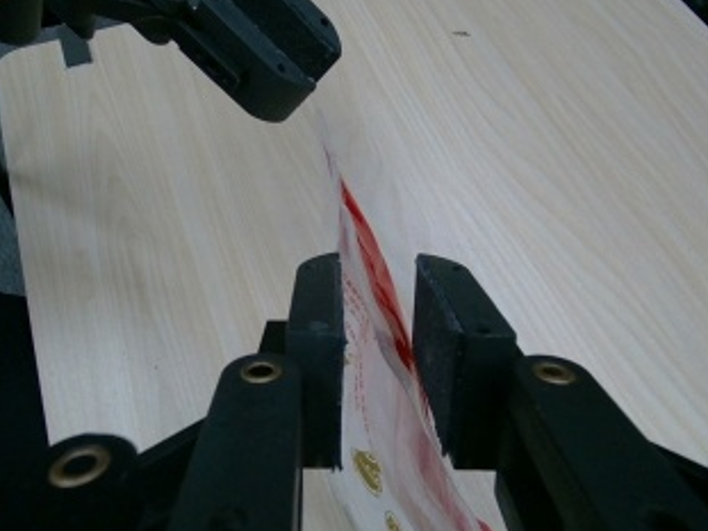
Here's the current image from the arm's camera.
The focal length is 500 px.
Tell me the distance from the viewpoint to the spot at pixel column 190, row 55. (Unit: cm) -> Approximately 15.0 centimetres.
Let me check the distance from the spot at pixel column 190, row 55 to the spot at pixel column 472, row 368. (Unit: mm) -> Approximately 129 millimetres.
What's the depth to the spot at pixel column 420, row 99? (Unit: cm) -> Approximately 39.7 centimetres.
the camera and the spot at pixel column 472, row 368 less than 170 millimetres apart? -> Yep.
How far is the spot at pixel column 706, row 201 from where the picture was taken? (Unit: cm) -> Approximately 37.3 centimetres.
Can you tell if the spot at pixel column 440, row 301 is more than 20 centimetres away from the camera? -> Nope.
